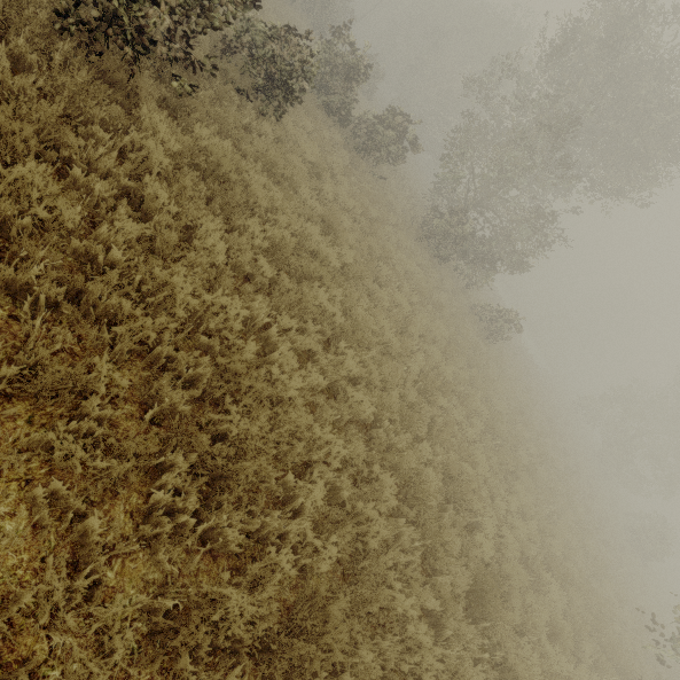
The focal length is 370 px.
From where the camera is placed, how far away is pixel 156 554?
3.10 metres

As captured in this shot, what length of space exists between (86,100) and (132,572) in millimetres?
5492

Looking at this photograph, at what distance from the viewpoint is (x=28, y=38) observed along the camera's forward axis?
454 centimetres

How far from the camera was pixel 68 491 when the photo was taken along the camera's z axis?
109 inches

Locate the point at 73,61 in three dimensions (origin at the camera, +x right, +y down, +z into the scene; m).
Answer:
(-3.62, -3.80, 4.99)

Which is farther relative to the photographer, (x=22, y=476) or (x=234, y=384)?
(x=234, y=384)

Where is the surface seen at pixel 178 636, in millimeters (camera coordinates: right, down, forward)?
(-1174, 2158, 2668)

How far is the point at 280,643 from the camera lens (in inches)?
131

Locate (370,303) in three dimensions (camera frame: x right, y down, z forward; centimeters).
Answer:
(79, -93, 933)

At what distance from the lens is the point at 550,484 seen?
15.2 meters

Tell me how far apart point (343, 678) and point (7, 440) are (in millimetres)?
3800

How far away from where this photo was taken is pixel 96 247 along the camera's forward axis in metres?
3.88

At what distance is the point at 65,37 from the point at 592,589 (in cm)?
1875

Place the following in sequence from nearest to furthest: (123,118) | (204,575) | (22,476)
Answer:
(22,476), (204,575), (123,118)

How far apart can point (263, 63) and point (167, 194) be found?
590 centimetres

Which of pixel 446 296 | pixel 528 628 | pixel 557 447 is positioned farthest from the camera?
pixel 557 447

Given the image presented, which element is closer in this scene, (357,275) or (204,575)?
(204,575)

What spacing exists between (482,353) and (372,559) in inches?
529

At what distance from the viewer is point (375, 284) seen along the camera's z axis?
33.6 ft

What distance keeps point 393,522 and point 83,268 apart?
17.4 ft

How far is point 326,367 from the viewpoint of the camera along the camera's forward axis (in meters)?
6.20

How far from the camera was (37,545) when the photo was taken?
2640 mm

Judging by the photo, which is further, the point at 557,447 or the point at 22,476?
the point at 557,447
